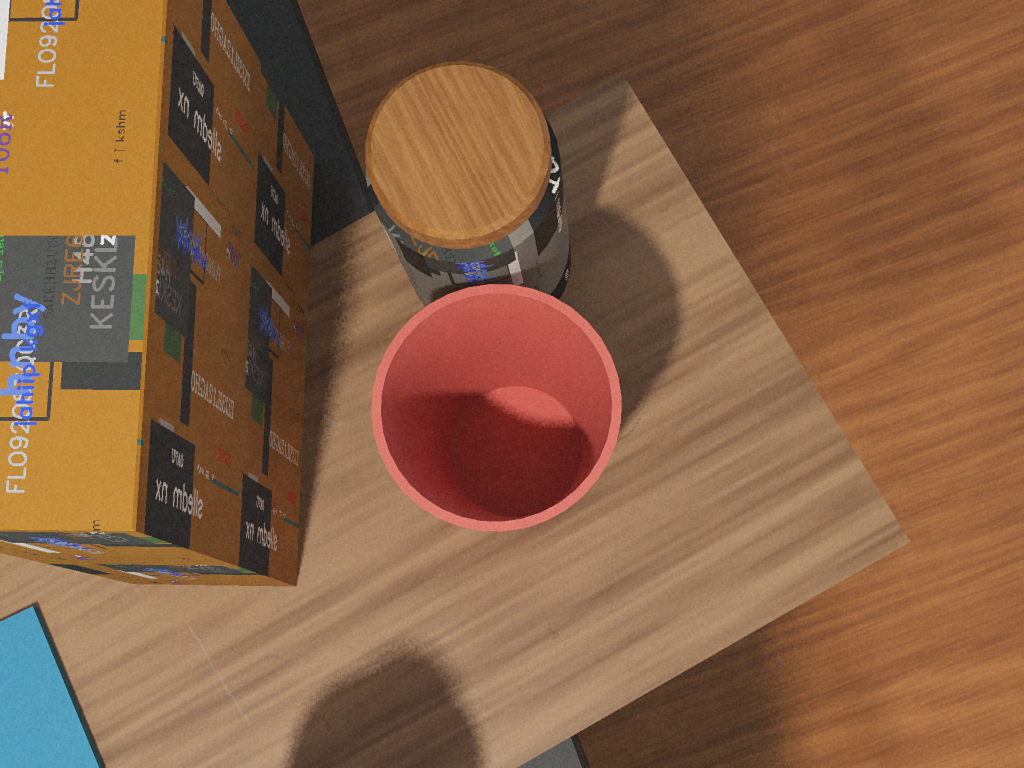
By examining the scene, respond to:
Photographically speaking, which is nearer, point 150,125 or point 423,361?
point 150,125

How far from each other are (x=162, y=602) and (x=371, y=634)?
3.13 inches

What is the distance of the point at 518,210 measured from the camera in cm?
50.2

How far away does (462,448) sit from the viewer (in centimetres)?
62.5

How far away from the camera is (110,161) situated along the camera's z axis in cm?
43.4

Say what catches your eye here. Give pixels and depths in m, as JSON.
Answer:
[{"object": "jar", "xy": [469, 182], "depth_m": 0.504}]

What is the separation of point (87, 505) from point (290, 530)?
19.7 centimetres

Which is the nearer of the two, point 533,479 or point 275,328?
point 275,328

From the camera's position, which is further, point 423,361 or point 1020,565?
point 1020,565

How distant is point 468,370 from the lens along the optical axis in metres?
0.60

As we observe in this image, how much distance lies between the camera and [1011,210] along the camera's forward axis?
1.34 m

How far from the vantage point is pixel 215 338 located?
49.7 centimetres

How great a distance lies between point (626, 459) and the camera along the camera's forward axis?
625 millimetres

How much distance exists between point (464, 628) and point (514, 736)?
0.141 feet

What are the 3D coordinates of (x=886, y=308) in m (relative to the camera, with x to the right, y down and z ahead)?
(0.297, -0.060, 1.330)

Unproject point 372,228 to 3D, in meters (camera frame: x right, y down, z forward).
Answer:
(-0.054, -0.060, 0.648)

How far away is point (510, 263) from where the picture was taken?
1.753ft

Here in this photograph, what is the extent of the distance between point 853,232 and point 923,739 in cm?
39.9
